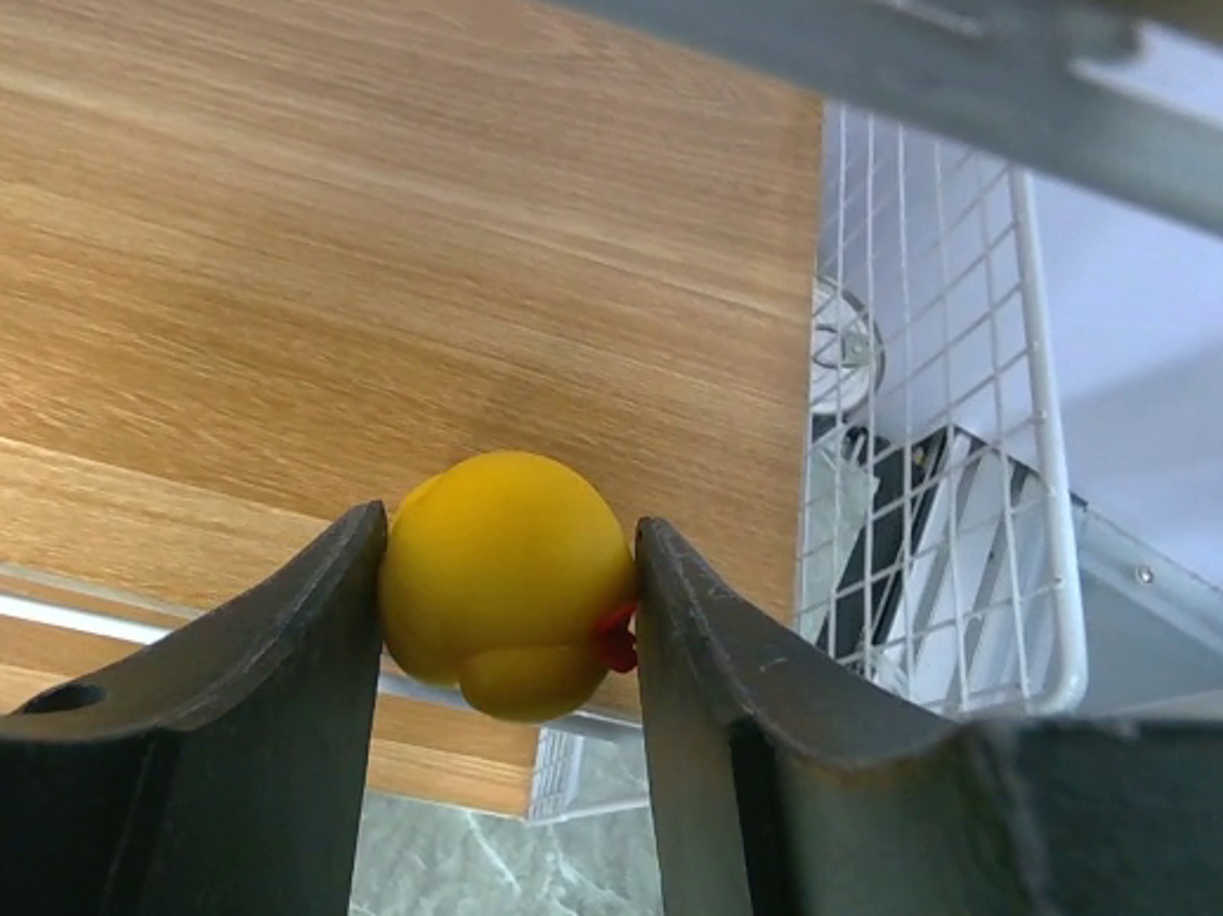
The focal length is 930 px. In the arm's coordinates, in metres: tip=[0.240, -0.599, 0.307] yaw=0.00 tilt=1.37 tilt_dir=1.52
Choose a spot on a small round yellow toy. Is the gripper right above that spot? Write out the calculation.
Small round yellow toy: pixel (506, 577)
Going straight down, the gripper lands at: (517, 533)
Offset right in the image ≈ -0.004 m
Offset up in the image ≈ -0.012 m
Image right, in the arm's axes = (cos(yaw), sin(yaw)) = (cos(0.00), sin(0.00)) = (1.000, 0.000)
Image up, in the arm's axes = (-sin(yaw), cos(yaw)) = (0.000, 1.000)
Move = offset right · image right + offset up · image up = -0.004 · (1.000, 0.000) + (-0.012) · (0.000, 1.000) = (-0.004, -0.012) m
Goal = tip + move = (0.240, -0.599) + (-0.004, -0.012) = (0.236, -0.611) m
Distance to move = √((-0.004)² + (-0.012)²) = 0.013 m
Lined up (within 0.02 m)? 0.013 < 0.02, so yes
